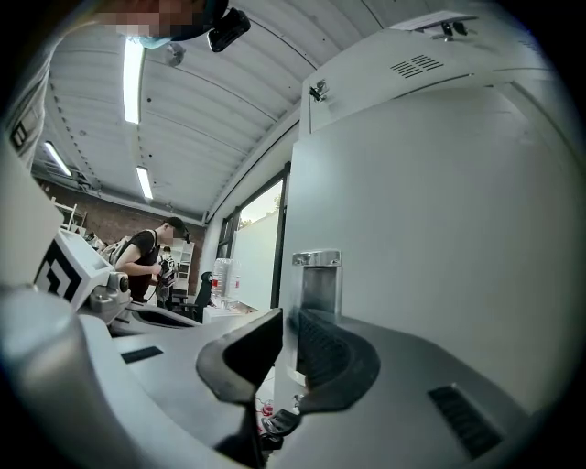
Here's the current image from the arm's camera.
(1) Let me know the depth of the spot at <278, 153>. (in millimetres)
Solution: Approx. 1492 millimetres
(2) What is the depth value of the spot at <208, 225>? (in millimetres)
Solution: Approx. 3733 millimetres
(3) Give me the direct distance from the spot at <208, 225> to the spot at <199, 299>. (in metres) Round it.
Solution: Approx. 2.57 metres
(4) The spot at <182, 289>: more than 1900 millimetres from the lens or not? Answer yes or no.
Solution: Yes
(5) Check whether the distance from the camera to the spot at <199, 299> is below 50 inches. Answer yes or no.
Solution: No
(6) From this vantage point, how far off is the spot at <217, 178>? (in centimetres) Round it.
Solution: Approx. 230 centimetres
